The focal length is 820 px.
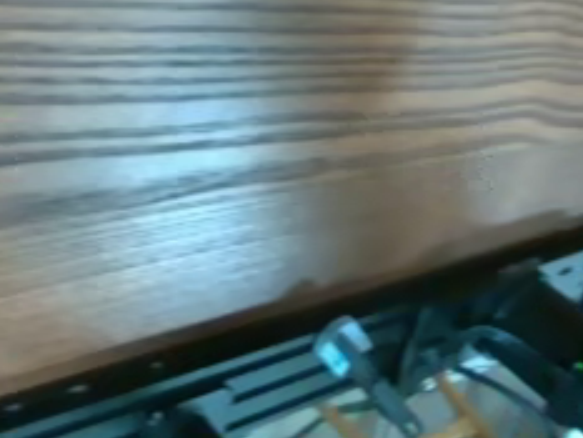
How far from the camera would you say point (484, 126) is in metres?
0.455

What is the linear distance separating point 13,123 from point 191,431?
0.176 metres

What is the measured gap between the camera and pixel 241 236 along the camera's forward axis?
38.2 centimetres

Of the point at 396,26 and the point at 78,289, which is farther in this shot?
the point at 396,26

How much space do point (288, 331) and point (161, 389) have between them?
0.077 metres

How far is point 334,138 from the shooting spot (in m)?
0.383

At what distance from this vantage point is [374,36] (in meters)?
0.362

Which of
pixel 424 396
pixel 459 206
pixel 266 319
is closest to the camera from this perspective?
pixel 266 319

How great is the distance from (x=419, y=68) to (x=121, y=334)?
0.188 m

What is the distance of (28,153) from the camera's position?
0.952ft

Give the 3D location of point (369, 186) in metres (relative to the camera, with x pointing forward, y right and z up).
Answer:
(0.422, 0.041, 0.017)

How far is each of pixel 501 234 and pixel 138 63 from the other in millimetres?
317

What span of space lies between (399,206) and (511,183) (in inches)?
4.09

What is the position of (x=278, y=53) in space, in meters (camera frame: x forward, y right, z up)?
(0.335, -0.005, 0.069)

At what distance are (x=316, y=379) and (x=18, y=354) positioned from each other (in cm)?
17.2

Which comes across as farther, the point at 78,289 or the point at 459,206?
the point at 459,206

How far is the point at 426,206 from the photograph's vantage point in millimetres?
464

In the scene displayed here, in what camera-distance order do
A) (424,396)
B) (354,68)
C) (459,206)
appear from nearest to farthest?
(354,68)
(459,206)
(424,396)

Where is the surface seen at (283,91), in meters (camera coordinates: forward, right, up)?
(0.347, -0.003, 0.055)

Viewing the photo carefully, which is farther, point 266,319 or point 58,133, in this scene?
point 266,319

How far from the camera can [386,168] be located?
42.3 cm

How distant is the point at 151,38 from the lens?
0.964 feet

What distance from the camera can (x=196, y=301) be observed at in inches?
15.25
